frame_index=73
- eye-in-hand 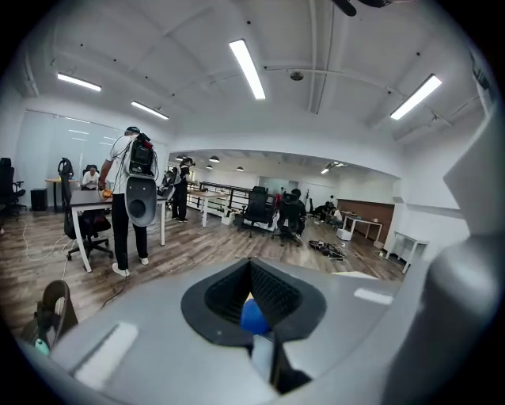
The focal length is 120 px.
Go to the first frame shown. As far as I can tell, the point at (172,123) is 3.71 meters from the camera.
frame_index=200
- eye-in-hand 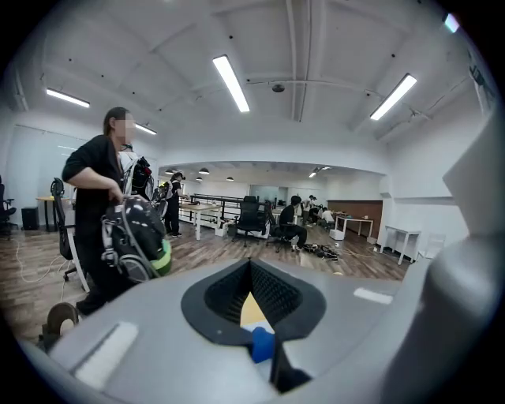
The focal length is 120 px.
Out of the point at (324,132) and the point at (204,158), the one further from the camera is the point at (204,158).
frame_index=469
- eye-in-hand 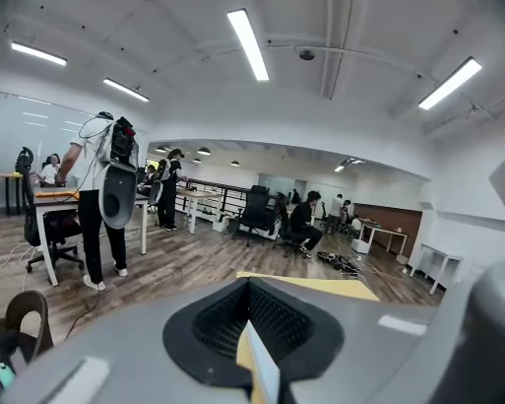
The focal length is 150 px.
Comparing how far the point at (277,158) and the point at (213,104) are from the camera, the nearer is the point at (213,104).
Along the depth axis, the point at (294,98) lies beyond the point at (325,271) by 0.75 meters.
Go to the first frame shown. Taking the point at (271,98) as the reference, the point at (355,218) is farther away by 0.97 meters.
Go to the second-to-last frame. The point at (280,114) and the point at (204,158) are 2.68 meters apart.
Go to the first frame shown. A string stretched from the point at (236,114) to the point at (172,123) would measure 2.79 meters.
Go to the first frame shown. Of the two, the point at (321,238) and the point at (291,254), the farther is the point at (321,238).
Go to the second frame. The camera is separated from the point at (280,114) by 2.89 meters.
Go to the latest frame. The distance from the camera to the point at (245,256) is 2.29 meters.
